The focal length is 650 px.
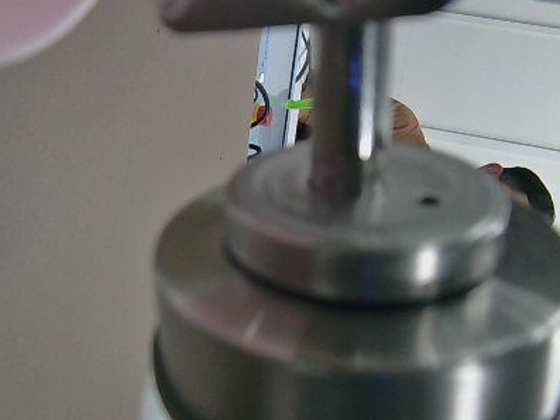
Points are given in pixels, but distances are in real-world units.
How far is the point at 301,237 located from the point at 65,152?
18.1 cm

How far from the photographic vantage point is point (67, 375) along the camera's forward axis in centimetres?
36.2

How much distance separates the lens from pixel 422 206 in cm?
19.1

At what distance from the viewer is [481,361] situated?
16.6cm

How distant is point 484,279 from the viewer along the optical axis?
0.189 meters

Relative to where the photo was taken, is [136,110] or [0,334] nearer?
[0,334]

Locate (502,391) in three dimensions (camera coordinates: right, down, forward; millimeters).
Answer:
(59, 48, 172)

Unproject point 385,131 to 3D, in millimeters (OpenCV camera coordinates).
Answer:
(30, -23, 188)

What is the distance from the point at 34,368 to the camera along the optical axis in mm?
327

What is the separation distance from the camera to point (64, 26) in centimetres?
7.6

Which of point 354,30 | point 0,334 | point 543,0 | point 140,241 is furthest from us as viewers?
point 543,0

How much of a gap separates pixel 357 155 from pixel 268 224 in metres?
0.032

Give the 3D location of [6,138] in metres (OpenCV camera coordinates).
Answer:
(-0.112, -0.029, 0.267)

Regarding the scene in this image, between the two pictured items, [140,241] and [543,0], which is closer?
[140,241]

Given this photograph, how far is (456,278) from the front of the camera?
178 millimetres

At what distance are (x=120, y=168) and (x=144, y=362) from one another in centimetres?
16.9

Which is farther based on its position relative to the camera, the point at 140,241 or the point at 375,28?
the point at 140,241

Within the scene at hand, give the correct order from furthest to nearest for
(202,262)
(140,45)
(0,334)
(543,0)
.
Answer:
(543,0) → (140,45) → (0,334) → (202,262)

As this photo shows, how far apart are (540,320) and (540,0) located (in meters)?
0.384

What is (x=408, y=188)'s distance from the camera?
0.200m

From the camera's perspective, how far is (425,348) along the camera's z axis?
0.163 meters

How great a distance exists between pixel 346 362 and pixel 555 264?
0.096m

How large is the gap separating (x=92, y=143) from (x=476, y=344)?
0.234 m
